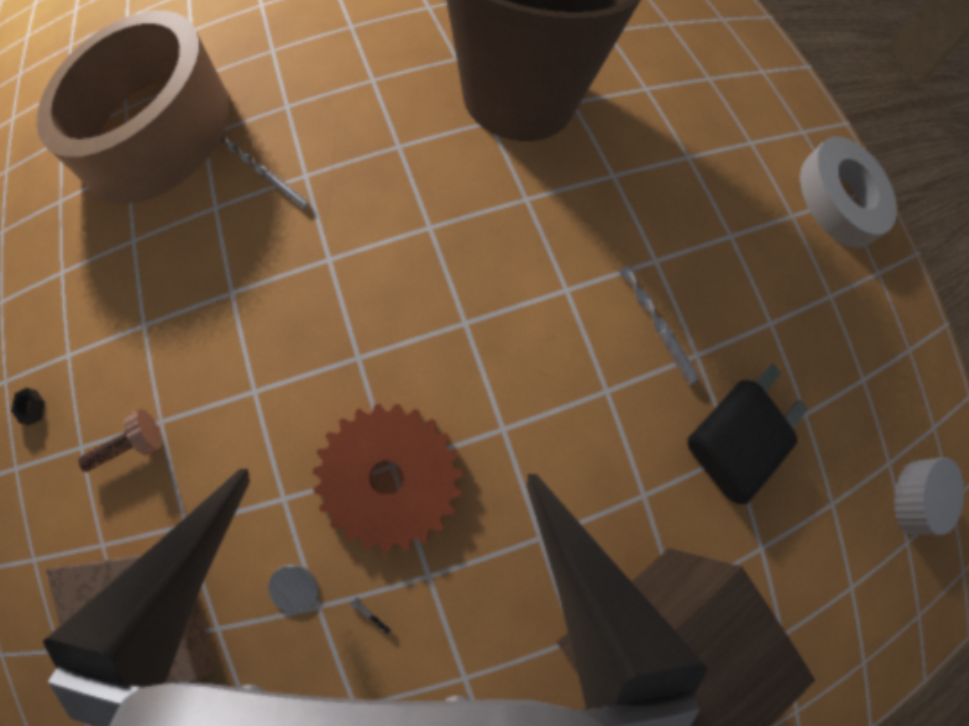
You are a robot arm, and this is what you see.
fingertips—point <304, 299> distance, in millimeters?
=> 93
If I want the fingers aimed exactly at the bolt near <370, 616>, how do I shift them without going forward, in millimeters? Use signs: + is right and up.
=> [-8, -63]
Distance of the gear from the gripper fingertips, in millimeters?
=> 28
